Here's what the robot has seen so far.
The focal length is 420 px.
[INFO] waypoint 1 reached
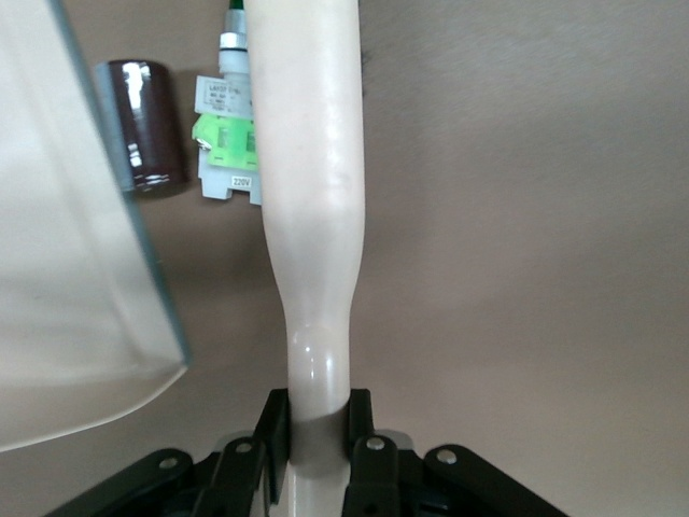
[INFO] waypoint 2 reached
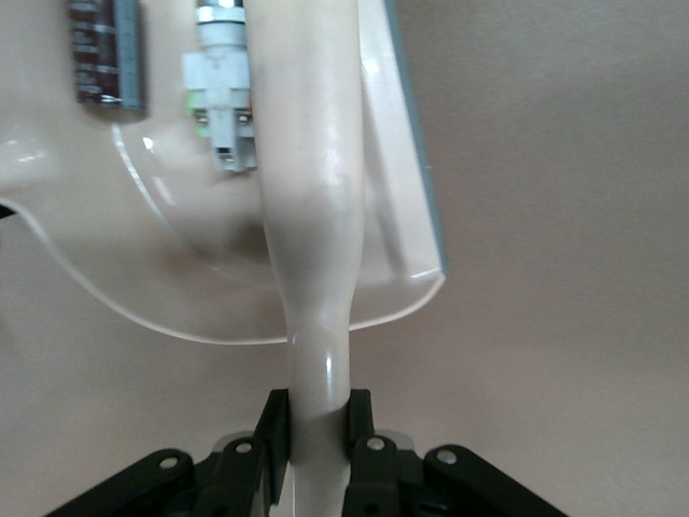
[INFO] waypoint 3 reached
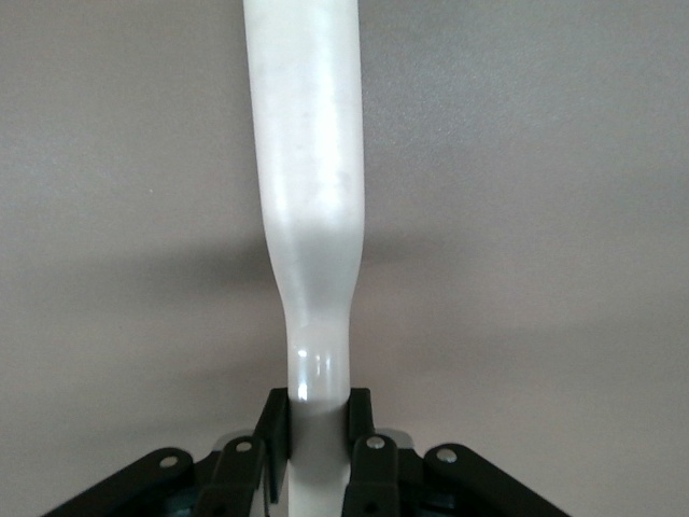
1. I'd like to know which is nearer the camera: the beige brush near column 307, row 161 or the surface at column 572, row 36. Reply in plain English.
Pretty sure it's the beige brush near column 307, row 161.
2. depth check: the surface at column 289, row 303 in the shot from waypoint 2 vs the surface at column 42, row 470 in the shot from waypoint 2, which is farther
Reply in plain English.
The surface at column 42, row 470 in the shot from waypoint 2 is further.
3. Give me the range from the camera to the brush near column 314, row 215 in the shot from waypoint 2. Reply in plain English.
Approximately 144 mm.
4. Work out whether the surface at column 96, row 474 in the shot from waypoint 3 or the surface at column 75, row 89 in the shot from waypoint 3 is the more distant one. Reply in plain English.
My answer is the surface at column 96, row 474 in the shot from waypoint 3.
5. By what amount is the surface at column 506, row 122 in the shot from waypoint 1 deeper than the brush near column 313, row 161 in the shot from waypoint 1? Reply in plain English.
The surface at column 506, row 122 in the shot from waypoint 1 sits 44 mm further back.
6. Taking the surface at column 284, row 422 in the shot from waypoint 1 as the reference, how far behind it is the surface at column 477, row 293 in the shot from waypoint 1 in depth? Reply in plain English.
Around 64 mm deeper.
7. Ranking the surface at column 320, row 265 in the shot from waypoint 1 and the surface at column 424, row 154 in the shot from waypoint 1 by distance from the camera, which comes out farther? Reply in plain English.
The surface at column 424, row 154 in the shot from waypoint 1 is deeper.
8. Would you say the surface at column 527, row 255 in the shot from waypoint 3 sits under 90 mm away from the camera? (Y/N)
N
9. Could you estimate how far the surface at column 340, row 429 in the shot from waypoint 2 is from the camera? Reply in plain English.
Somewhere near 154 mm.
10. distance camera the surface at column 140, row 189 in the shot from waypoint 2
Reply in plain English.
207 mm from the camera.
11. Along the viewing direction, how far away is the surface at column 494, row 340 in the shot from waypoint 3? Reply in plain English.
Somewhere near 216 mm.
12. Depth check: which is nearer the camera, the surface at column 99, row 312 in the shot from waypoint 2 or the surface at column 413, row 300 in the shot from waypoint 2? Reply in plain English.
The surface at column 413, row 300 in the shot from waypoint 2 is in front.
